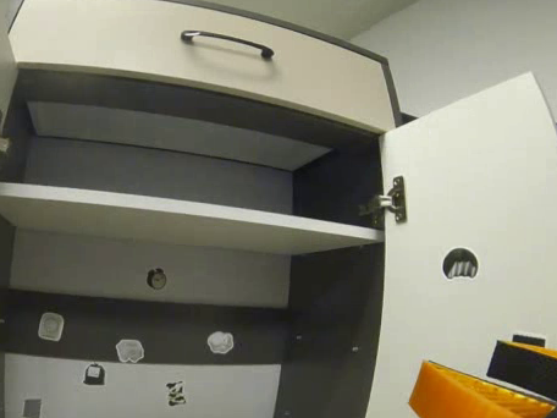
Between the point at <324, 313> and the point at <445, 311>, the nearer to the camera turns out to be the point at <445, 311>.
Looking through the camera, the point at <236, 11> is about 46.0 cm away.
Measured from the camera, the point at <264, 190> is 70.0 cm away.
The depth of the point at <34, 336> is 46.5 cm.
